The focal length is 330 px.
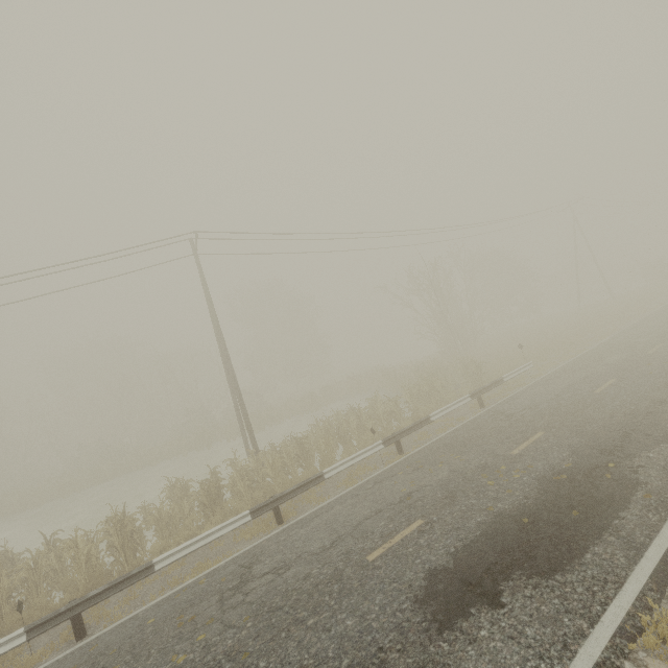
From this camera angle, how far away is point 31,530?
2147 centimetres

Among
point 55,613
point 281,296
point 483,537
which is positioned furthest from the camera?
point 281,296

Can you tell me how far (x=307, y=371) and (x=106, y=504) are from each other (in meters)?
31.1

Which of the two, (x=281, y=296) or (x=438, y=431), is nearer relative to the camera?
(x=438, y=431)

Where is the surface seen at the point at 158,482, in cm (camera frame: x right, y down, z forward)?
(-1235, 1044, 2345)

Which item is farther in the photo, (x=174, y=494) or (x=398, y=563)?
(x=174, y=494)

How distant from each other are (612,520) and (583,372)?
10.9 m

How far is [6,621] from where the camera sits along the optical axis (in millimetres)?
8367

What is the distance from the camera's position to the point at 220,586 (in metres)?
7.60

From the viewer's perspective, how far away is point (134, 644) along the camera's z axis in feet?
21.6

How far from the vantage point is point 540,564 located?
5.38 meters

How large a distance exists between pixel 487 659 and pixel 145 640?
253 inches

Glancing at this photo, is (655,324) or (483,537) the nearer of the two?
(483,537)

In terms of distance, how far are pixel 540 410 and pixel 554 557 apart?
7423 mm

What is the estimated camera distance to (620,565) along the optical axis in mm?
4957

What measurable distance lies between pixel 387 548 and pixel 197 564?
5.68 m

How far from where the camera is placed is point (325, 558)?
7.26 metres

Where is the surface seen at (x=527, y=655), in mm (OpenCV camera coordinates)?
(2391, 3977, 4125)

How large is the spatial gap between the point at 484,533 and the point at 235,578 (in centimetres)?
562

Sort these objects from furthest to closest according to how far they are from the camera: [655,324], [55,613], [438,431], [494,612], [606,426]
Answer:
[655,324] > [438,431] > [606,426] > [55,613] > [494,612]

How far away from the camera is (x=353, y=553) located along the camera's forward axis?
711 centimetres

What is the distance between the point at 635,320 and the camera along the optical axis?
2341 cm
